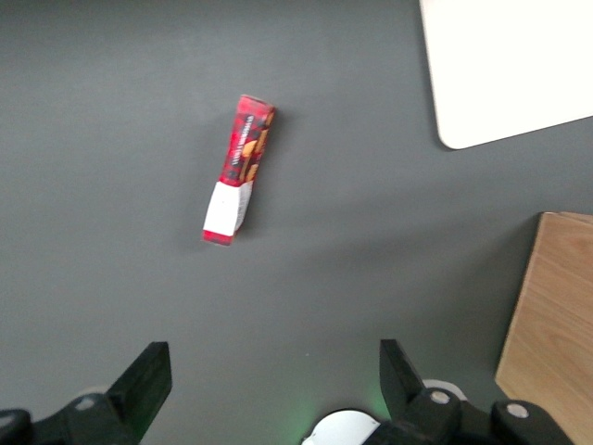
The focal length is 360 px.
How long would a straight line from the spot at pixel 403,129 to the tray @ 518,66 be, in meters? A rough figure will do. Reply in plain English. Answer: Estimated: 0.20 m.
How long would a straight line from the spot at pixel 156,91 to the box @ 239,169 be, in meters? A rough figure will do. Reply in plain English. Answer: Estimated: 0.19 m.
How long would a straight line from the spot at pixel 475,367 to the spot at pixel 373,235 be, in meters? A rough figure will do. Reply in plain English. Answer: Estimated: 0.35 m.
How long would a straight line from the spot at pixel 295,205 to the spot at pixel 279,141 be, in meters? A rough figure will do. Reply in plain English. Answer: Estimated: 0.11 m.
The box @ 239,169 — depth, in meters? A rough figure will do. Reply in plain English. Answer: I'd say 0.52 m.
